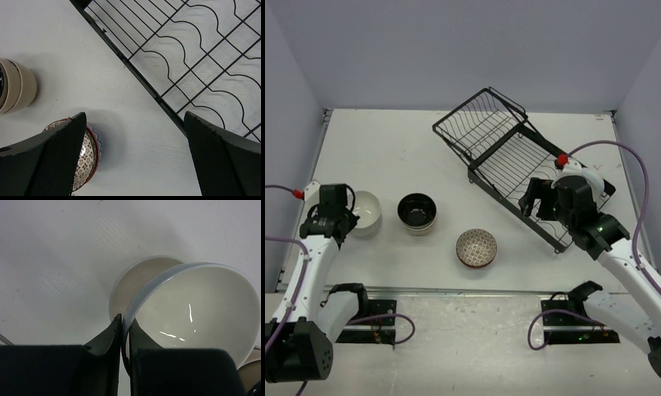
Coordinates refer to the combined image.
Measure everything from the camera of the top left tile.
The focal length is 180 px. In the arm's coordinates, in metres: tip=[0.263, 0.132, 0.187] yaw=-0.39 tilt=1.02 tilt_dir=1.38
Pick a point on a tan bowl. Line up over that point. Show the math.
Tan bowl: at (11, 85)
Spot straight below the gripper: (160, 110)
Offset right in the image: about -0.273 m
Offset up in the image: about 0.046 m
Image right, in the arm's axes = (cos(yaw), sin(yaw)) = (cos(-0.39), sin(-0.39)) = (0.925, -0.380)
Image up, in the arm's axes = (-sin(yaw), cos(yaw)) = (0.380, 0.925)
Move = offset right * image right + offset up * image up = -0.273 * (0.925, -0.380) + 0.046 * (0.380, 0.925) = (-0.235, 0.146) m
New position = tip + move = (0.263, 0.132) + (-0.235, 0.146) = (0.028, 0.278) m
Distance to move = sqrt((-0.235)^2 + 0.146^2) = 0.277 m
Lined up to begin with (within 0.02 m)? 0.277 >= 0.02, so no
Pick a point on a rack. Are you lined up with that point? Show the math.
Rack: at (192, 46)
Spot straight below the gripper: (160, 110)
Offset right in the image: about 0.047 m
Offset up in the image: about 0.108 m
Image right, in the arm's axes = (cos(yaw), sin(yaw)) = (cos(-0.39), sin(-0.39)) = (0.925, -0.380)
Image up, in the arm's axes = (-sin(yaw), cos(yaw)) = (0.380, 0.925)
Move = offset right * image right + offset up * image up = 0.047 * (0.925, -0.380) + 0.108 * (0.380, 0.925) = (0.085, 0.082) m
New position = tip + move = (0.263, 0.132) + (0.085, 0.082) = (0.348, 0.214) m
Distance to move = sqrt(0.085^2 + 0.082^2) = 0.118 m
Lined up (within 0.02 m)? 0.118 >= 0.02, so no
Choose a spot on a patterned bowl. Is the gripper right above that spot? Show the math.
Patterned bowl: at (86, 155)
Spot straight below the gripper: (160, 110)
Offset right in the image: about -0.118 m
Offset up in the image: about -0.070 m
Image right, in the arm's axes = (cos(yaw), sin(yaw)) = (cos(-0.39), sin(-0.39)) = (0.925, -0.380)
Image up, in the arm's axes = (-sin(yaw), cos(yaw)) = (0.380, 0.925)
Move = offset right * image right + offset up * image up = -0.118 * (0.925, -0.380) + (-0.070) * (0.380, 0.925) = (-0.136, -0.020) m
New position = tip + move = (0.263, 0.132) + (-0.136, -0.020) = (0.127, 0.112) m
Distance to move = sqrt((-0.136)^2 + (-0.020)^2) = 0.137 m
Lined up (within 0.02 m)? 0.137 >= 0.02, so no
